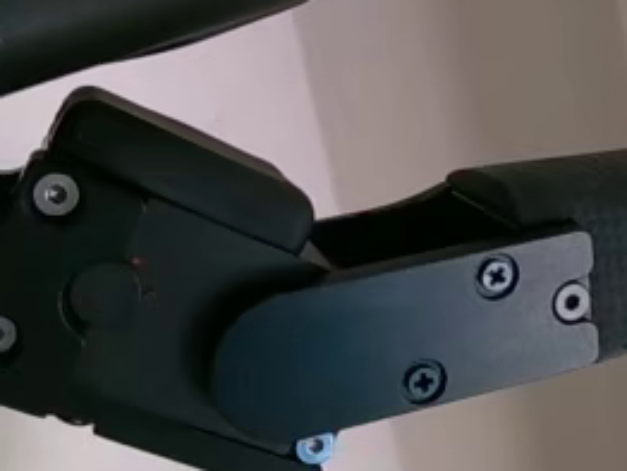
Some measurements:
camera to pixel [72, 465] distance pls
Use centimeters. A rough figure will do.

about 34 centimeters

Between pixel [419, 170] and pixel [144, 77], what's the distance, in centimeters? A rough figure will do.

about 26 centimeters

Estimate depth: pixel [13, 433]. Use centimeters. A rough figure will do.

about 31 centimeters

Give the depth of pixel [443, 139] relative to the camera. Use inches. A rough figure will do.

about 25 inches

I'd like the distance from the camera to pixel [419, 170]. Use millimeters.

about 645 millimeters

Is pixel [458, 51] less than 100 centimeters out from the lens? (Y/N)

Y

